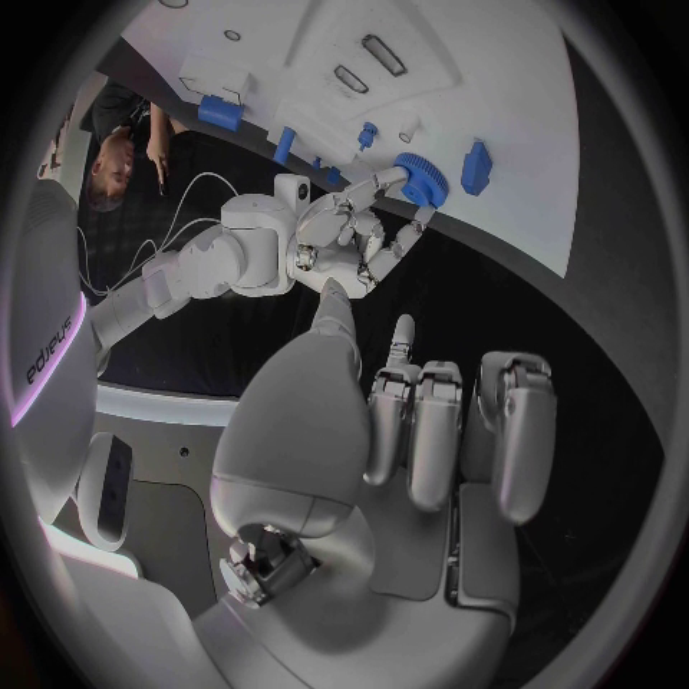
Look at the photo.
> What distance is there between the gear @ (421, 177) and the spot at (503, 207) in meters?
0.076
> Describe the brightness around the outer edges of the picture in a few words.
Dark, with heavy vignetting
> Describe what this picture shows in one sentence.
A fisheye view shows a robot with two mechanical hands, one of them holding a blue gear by a white surface with other blue parts, while a person appears upside down at the upper left.
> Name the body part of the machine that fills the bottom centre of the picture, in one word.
Hand
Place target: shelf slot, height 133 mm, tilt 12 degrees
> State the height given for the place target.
133 mm
